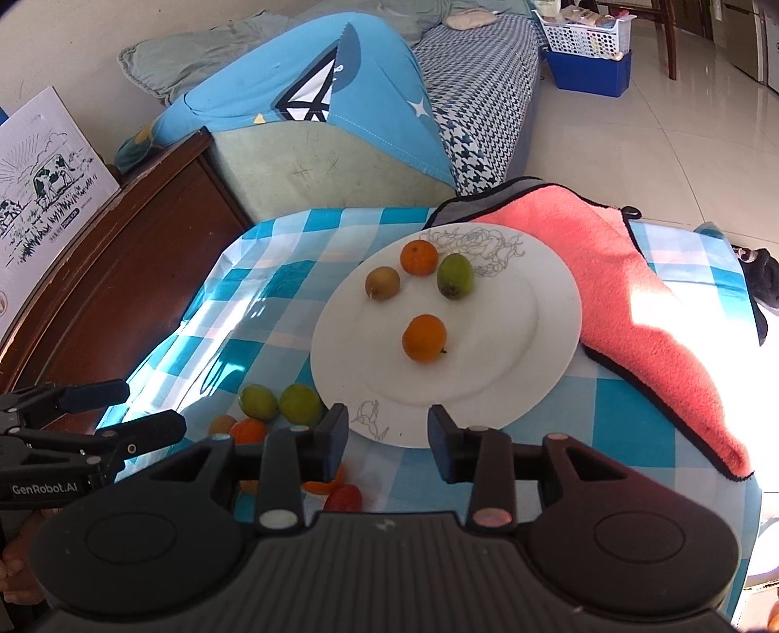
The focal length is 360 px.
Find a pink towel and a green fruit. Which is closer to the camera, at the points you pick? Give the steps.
Pink towel: pixel (657, 302), depth ≈ 17.8 cm
Green fruit: pixel (455, 274), depth ≈ 26.5 cm
Comparison: 17.8 < 26.5
Answer: pink towel
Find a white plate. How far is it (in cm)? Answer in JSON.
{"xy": [467, 360], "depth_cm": 23.7}
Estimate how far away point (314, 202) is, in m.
0.454
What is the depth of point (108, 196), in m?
0.346
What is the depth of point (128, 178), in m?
0.432
